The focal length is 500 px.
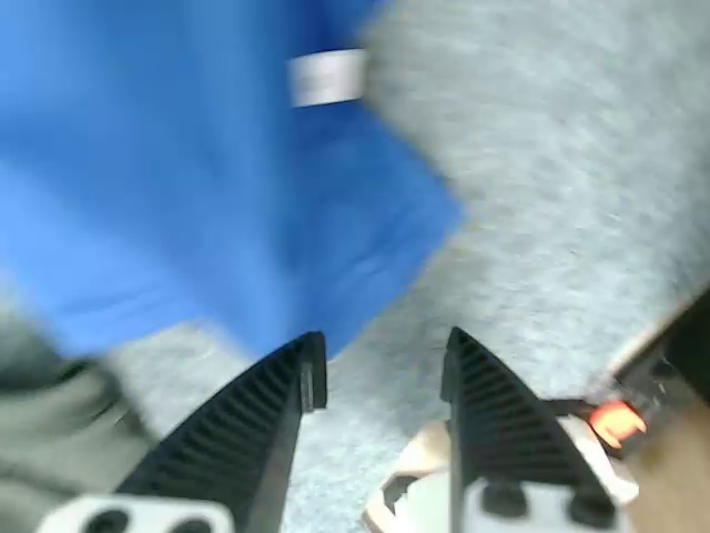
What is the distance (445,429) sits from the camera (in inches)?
8.74

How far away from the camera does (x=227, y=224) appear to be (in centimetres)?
17.3

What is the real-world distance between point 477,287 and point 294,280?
7.1 centimetres

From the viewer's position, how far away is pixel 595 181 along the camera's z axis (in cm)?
17.8

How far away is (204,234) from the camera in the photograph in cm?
17.6

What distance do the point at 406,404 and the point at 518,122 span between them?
0.406 feet

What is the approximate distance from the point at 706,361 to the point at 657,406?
0.04 meters

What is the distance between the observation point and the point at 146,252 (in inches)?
7.07

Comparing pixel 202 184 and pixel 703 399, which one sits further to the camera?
pixel 703 399

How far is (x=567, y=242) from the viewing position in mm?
188

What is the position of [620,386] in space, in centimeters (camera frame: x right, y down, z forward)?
(11.5, 5.1, 21.7)

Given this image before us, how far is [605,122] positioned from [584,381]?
11.1 centimetres

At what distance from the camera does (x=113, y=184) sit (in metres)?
0.17

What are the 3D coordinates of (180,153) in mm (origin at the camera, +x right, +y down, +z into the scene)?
(-57, -37, 164)

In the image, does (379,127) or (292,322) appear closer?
(379,127)

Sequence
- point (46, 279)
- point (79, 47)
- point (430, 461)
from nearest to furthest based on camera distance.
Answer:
point (79, 47), point (46, 279), point (430, 461)

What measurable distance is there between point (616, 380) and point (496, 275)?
0.08 metres

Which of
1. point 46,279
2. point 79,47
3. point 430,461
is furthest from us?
point 430,461

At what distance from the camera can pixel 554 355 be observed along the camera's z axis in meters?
0.21

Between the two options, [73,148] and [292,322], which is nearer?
[73,148]

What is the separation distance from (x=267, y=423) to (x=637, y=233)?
157 millimetres

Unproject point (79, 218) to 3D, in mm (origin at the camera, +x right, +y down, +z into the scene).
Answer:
(-94, -17, 173)

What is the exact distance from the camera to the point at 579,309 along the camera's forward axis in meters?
0.20
